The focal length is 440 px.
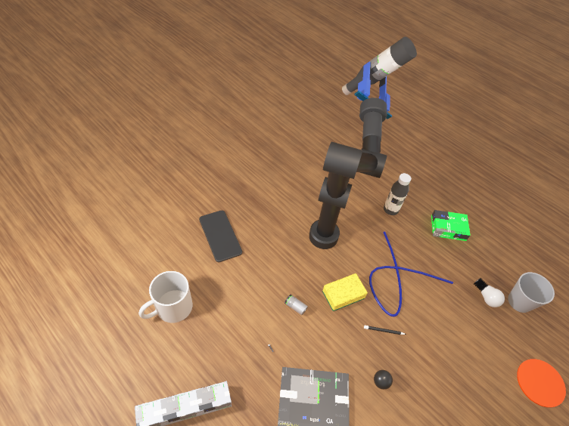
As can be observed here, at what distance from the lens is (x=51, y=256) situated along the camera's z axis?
3.524 ft

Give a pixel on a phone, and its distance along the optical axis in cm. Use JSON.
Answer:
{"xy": [220, 236], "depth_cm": 113.6}

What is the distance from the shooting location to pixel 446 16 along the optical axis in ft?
6.22

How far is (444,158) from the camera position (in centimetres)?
137.9

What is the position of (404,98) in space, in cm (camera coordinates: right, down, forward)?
(42.1, -40.3, 154.2)

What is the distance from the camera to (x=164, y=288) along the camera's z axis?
1015mm

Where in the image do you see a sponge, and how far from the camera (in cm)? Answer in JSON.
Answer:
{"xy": [344, 291], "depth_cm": 103.9}

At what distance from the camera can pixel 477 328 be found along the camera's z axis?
3.428 ft

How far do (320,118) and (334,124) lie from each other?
5.1 cm

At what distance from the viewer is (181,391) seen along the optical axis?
0.91 m

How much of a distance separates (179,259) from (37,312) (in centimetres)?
33.5

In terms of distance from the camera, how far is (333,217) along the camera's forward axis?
1057 millimetres

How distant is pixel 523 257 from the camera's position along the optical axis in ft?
3.86

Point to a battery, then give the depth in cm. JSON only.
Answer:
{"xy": [296, 304], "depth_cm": 101.9}

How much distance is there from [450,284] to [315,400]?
461mm

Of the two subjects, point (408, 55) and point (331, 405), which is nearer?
point (331, 405)

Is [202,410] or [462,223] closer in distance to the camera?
[202,410]

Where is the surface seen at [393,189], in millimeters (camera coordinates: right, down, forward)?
(289, -63, 1159)

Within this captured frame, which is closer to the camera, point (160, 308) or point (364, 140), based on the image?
point (160, 308)

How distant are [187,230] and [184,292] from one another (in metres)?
0.18

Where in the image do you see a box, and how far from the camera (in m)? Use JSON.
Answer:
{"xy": [450, 225], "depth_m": 1.186}
